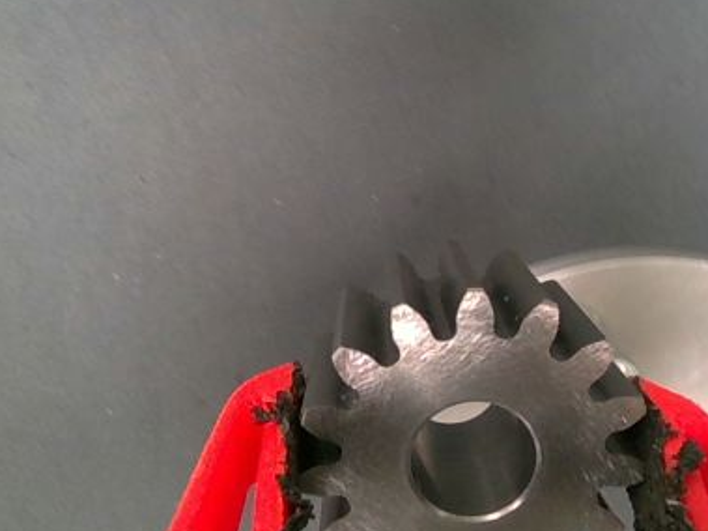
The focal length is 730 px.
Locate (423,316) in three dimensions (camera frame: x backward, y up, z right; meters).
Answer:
(-0.082, -0.006, 0.008)

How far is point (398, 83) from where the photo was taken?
0.462ft

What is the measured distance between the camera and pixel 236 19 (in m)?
0.137

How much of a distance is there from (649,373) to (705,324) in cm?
1.5

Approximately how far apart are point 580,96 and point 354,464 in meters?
0.092

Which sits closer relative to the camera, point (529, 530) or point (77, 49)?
point (529, 530)

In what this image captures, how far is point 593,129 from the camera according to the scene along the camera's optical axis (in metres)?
0.144

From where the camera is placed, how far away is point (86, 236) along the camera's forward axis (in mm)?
150

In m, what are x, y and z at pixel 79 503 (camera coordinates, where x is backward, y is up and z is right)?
(-0.170, -0.053, -0.062)

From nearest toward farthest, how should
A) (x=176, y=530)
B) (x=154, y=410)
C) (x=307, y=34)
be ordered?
(x=176, y=530) < (x=307, y=34) < (x=154, y=410)

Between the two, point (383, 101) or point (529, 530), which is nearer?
point (529, 530)

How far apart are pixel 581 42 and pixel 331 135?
5.3 cm

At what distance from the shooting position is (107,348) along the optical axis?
0.518ft

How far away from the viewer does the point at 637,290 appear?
0.474ft

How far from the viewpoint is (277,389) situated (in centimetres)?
8.8

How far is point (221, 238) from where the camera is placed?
0.494 feet

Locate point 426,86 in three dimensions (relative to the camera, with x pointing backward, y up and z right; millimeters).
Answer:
(-141, 35, 14)

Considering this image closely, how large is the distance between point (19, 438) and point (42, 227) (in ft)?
0.160

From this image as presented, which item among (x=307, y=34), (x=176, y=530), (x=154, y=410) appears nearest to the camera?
(x=176, y=530)

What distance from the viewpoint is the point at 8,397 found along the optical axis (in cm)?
16.1

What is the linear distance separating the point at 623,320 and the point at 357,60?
2.96 inches
